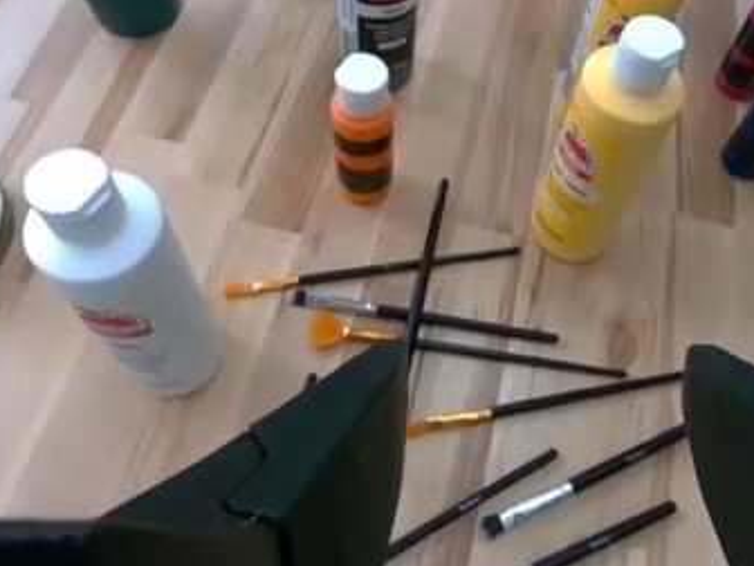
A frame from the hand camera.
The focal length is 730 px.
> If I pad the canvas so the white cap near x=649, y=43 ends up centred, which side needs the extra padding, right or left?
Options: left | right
right
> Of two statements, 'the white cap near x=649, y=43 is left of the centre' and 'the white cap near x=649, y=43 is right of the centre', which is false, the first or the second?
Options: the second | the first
the first
